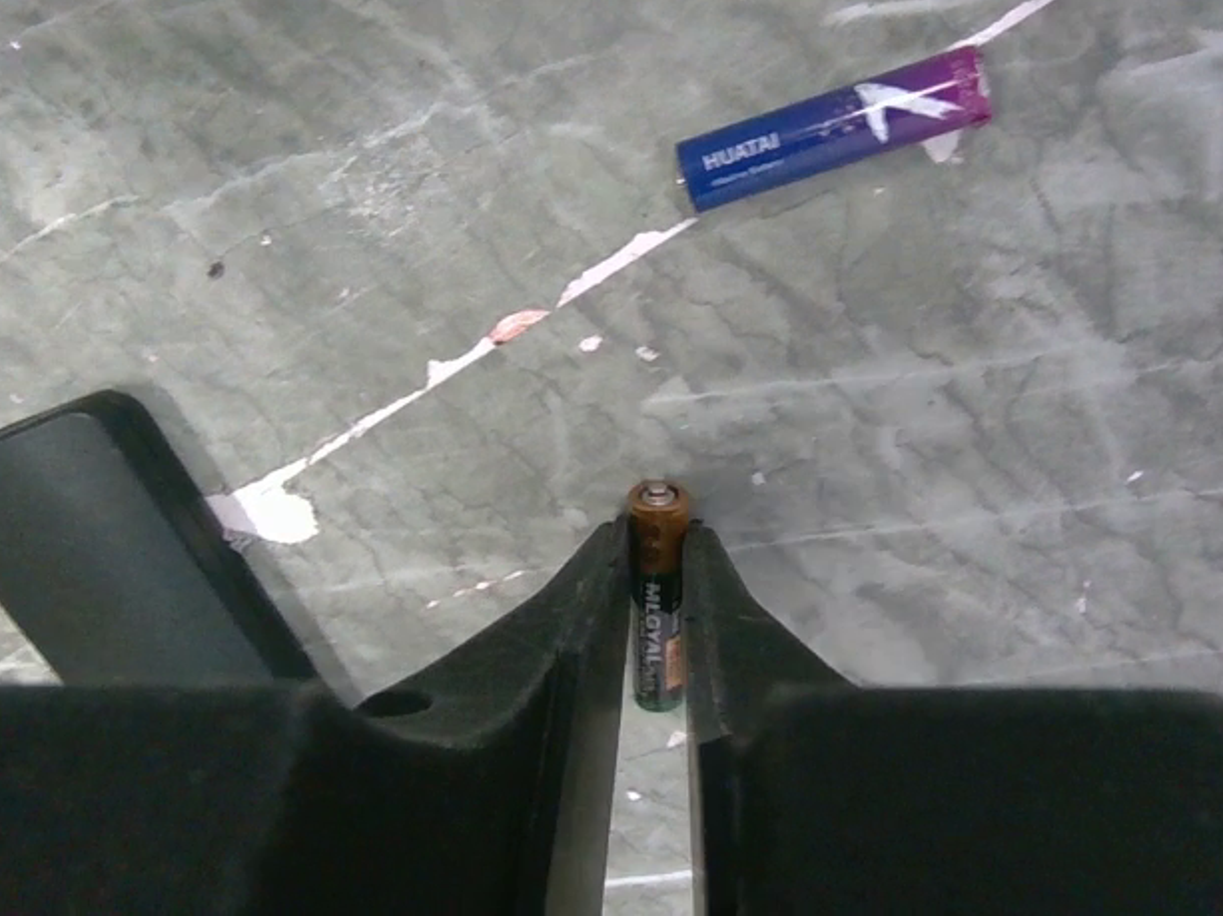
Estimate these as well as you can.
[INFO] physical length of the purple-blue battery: 42 mm
